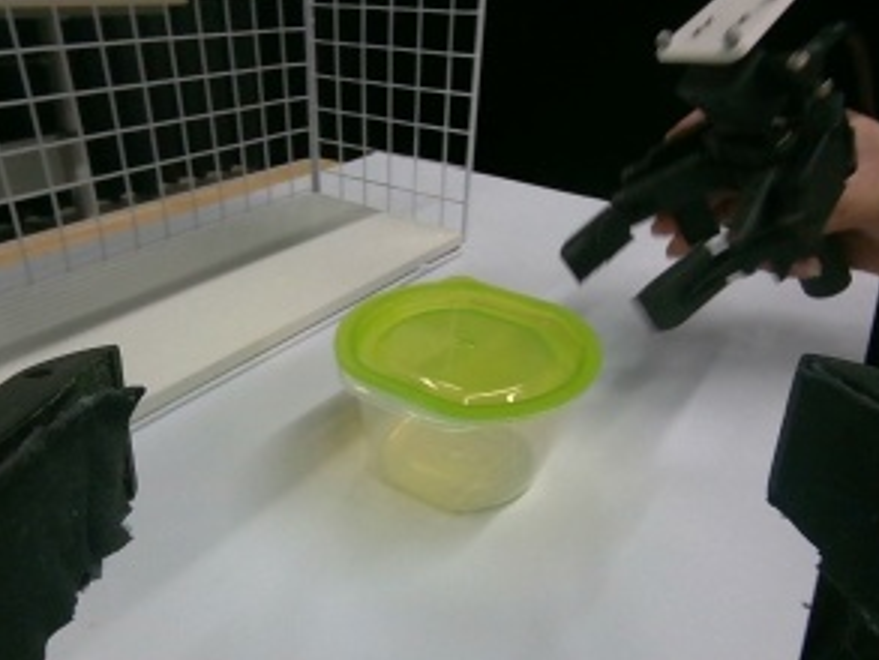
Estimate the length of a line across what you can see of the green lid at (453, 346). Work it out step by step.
Physical span ~ 9.9 cm
Edges: (349, 314), (584, 386)
Apparent span = sqrt((584 - 349)**2 + (386 - 314)**2) = 246 px
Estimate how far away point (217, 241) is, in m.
0.469
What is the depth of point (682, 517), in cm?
26.7
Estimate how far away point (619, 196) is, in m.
0.352
